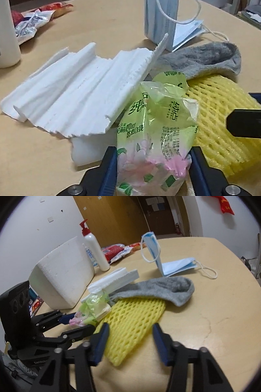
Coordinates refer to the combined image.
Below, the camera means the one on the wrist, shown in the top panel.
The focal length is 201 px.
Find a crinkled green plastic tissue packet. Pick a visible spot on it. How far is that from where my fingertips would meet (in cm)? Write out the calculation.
Where the fingertips would meet: at (152, 152), depth: about 13.1 cm
Crinkled green plastic tissue packet: at (155, 147), depth: about 10.2 cm
Forward = object depth - fingertip depth = 10.2 - 13.1 = -2.9 cm
Right of the fingertips: about 0.1 cm
Down from the fingertips: about -1.0 cm
Total distance = sqrt(forward^2 + right^2 + down^2) = sqrt((-2.9)^2 + 0.1^2 + (-1.0)^2) = 3.1 cm
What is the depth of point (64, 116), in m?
0.159
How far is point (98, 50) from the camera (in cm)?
25.2
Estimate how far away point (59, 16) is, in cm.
34.0
